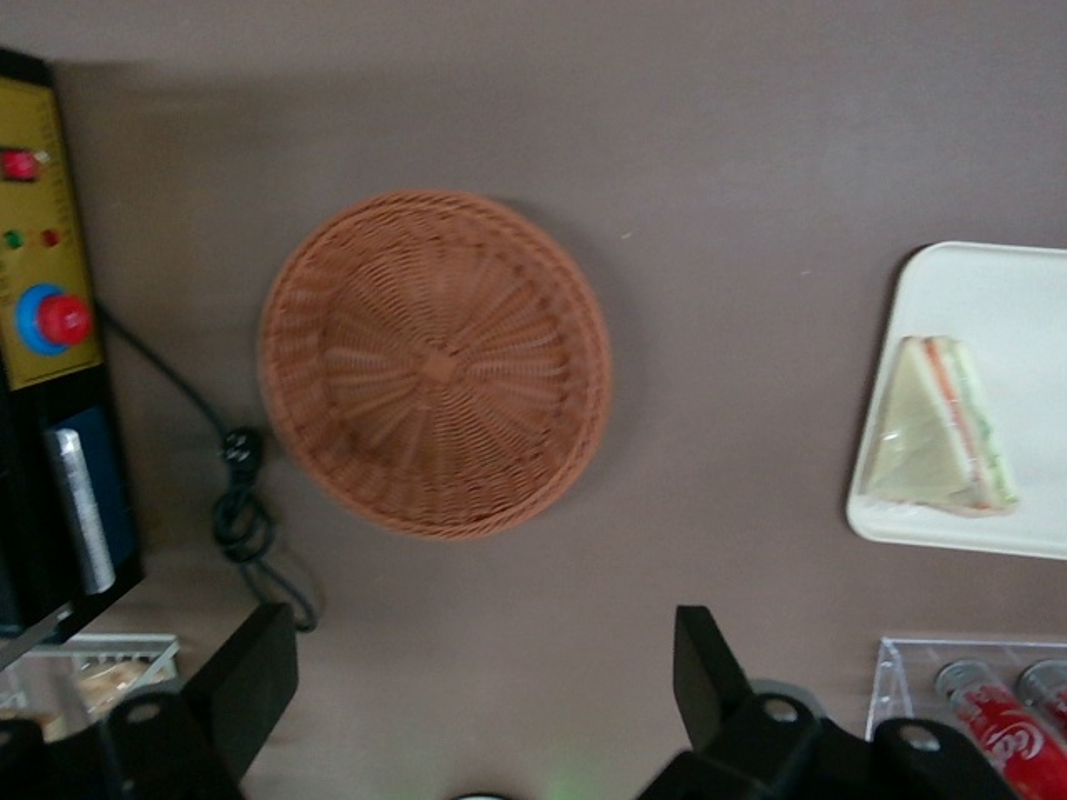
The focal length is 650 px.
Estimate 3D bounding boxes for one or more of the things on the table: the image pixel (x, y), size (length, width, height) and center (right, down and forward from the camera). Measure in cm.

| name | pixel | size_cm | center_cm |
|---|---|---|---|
| round wicker basket | [437, 362] | [28.5, 28.2, 5.8] | [-8.3, -2.6, 55.6] |

